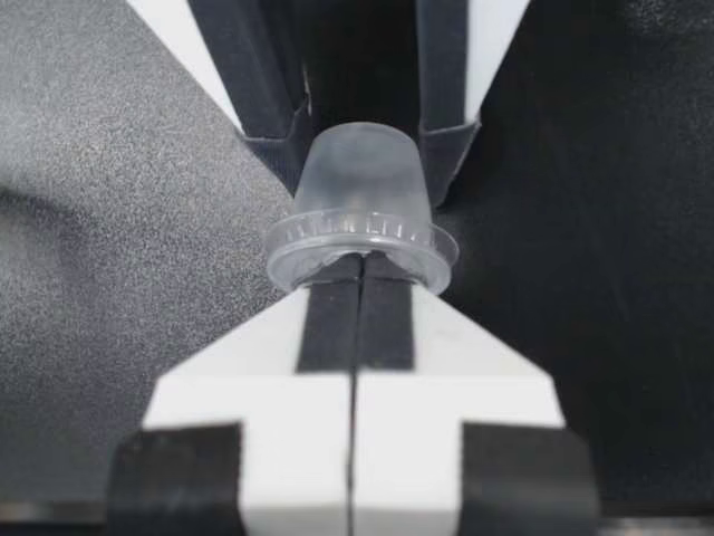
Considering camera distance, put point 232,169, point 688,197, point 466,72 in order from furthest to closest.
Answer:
point 232,169 → point 688,197 → point 466,72

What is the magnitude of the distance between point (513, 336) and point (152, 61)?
13.2 centimetres

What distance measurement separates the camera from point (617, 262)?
17.0 centimetres

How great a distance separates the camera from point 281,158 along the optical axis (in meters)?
0.15

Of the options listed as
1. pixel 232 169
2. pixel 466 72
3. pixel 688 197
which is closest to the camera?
pixel 466 72

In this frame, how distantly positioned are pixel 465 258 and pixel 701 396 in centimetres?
6.3

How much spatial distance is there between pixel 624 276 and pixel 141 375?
135mm

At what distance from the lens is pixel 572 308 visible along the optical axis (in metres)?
0.17

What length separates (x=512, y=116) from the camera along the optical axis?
0.587 feet

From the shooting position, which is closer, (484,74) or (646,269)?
(484,74)

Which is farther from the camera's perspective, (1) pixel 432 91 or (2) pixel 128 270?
(2) pixel 128 270

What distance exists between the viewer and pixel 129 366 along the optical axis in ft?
0.69

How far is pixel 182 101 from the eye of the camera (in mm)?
207

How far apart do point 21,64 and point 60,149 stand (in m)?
0.03

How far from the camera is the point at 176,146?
207mm

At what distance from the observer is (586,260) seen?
172mm

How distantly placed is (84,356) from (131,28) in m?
0.10

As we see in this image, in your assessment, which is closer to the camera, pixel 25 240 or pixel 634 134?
pixel 634 134

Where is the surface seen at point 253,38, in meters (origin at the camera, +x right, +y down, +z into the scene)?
(-0.018, -0.042, 0.125)

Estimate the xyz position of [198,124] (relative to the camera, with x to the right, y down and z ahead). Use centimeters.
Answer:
(-4.5, -4.4, 20.5)

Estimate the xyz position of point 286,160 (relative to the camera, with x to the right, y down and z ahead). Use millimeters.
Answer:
(-15, -26, 156)

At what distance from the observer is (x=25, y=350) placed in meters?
0.22

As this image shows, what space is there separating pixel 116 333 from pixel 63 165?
0.06 meters
